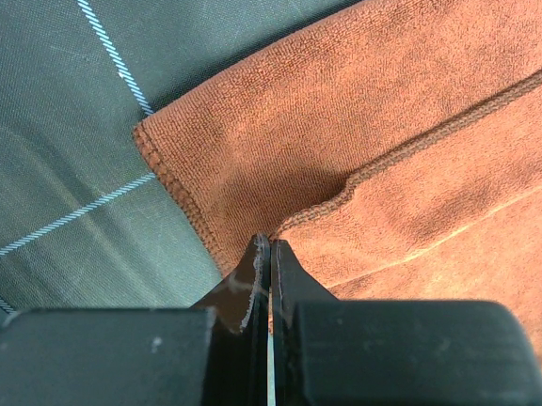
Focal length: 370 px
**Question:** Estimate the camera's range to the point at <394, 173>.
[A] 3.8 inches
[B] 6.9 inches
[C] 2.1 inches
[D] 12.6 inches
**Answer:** B

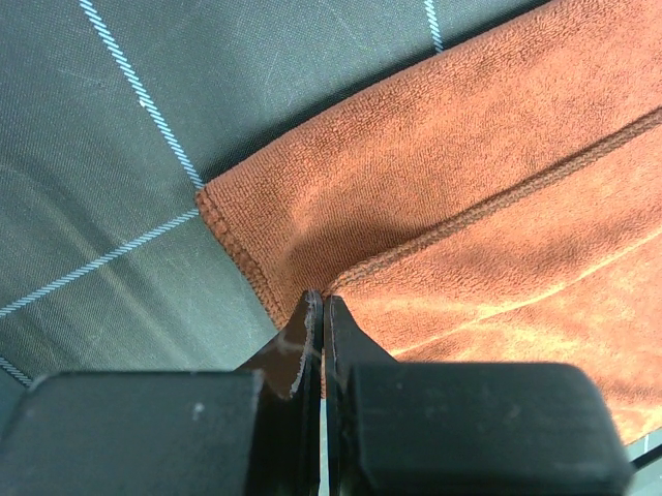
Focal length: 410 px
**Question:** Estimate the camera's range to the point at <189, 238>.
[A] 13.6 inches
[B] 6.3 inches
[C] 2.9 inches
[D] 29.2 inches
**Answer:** B

